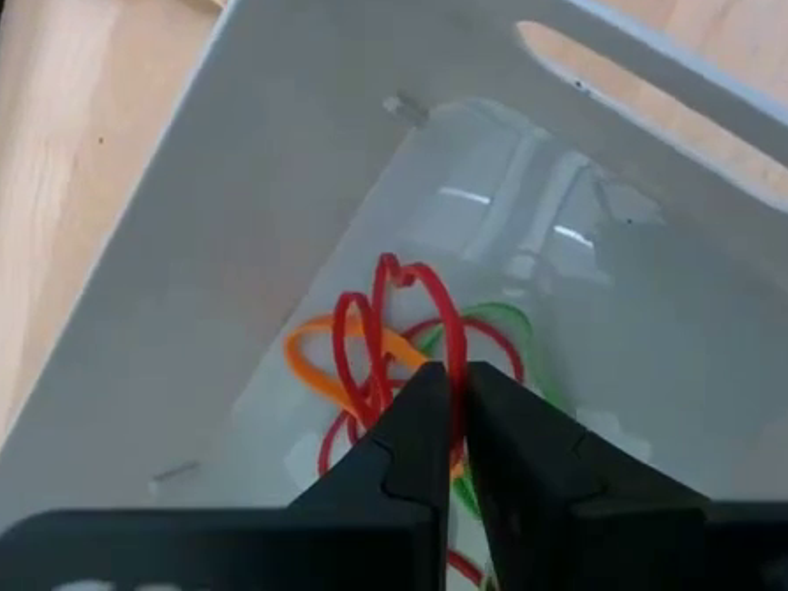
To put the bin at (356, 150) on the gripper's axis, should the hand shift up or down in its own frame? up
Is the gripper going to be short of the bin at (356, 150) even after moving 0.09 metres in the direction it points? no
